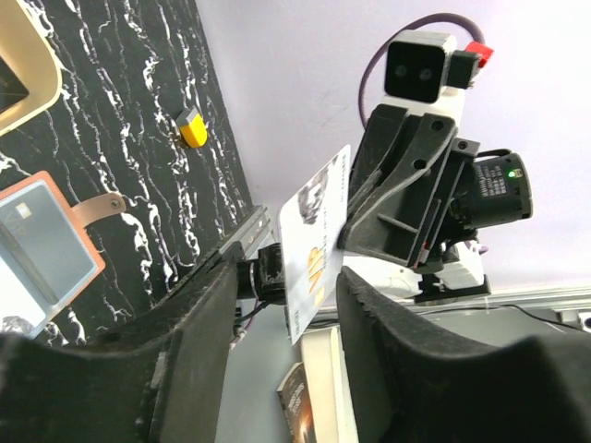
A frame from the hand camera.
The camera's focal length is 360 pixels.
Prompt: Guess how far pixel (558, 182) is from the lens.
1: 133 cm
2: 480 cm
3: 70 cm
4: 252 cm
Response: 3: 70 cm

Prompt: What's the distance to pixel (179, 84) from the camera position?
1: 319 cm
2: 179 cm
3: 100 cm
4: 56 cm
Response: 4: 56 cm

Prompt: Pixel (426, 104) or pixel (154, 287): which one is farther away from the camera?
1: pixel (154, 287)
2: pixel (426, 104)
Response: 1: pixel (154, 287)

Prompt: Measure pixel (179, 84) to pixel (426, 104), straight line.
1: 5 cm
2: 11 cm
3: 21 cm
4: 43 cm
Response: 4: 43 cm

Prompt: Which one's further back, pixel (548, 229) or pixel (434, 65)?
1: pixel (434, 65)
2: pixel (548, 229)
Response: 2: pixel (548, 229)

Prompt: Please tell me the depth of pixel (575, 272) as seen from the camera.
1: 113 cm
2: 50 cm
3: 75 cm
Response: 3: 75 cm

